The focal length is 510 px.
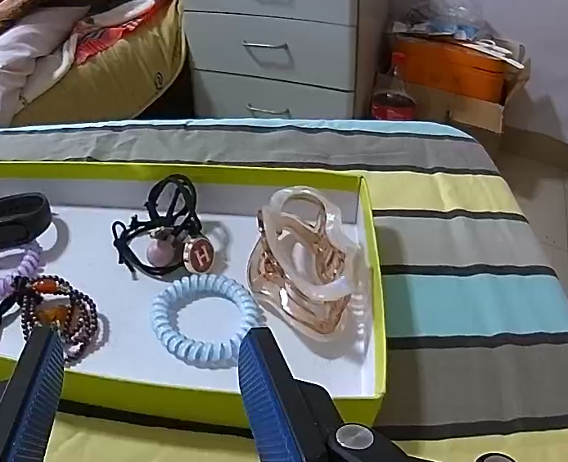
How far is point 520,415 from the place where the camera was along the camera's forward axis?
0.692ft

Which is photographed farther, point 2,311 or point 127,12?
point 127,12

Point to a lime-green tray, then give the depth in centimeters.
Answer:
[119,389], 18.8 centimeters

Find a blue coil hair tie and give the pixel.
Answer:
(205, 309)

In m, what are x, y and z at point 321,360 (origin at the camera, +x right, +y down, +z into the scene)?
(0.019, 0.061, 0.235)

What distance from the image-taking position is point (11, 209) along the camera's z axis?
0.29 m

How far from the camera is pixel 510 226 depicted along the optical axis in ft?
1.04

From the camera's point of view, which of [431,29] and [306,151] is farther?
[431,29]

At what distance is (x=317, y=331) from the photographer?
231 millimetres

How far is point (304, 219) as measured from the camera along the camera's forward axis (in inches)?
10.39

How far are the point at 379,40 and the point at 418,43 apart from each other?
9.7 cm

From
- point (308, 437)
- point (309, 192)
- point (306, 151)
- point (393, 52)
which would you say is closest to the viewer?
point (308, 437)

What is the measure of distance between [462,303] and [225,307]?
5.12 inches

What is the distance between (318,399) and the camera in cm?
9.4

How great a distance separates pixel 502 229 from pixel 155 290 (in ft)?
0.74

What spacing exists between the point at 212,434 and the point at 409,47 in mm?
1097

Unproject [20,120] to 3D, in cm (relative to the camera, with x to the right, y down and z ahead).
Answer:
(-43.2, -18.8, 74.1)

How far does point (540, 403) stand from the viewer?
0.22 metres

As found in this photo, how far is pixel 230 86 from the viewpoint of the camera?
109.6cm
